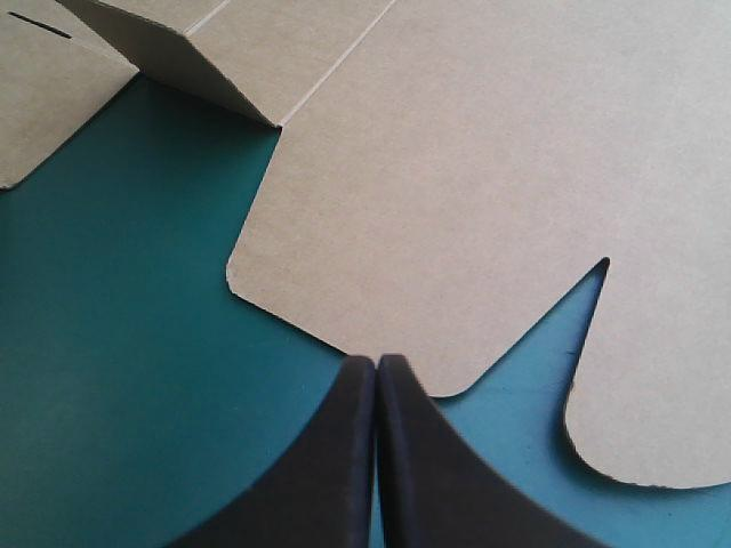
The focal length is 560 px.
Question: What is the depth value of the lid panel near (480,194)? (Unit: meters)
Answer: approximately 0.274m

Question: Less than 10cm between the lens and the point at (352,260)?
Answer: no

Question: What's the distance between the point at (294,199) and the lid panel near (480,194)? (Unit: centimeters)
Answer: approximately 9.1cm

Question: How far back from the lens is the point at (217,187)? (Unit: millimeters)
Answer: approximately 284mm

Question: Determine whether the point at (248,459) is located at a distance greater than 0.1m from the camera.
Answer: yes

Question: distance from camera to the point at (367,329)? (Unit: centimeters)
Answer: approximately 23.8cm

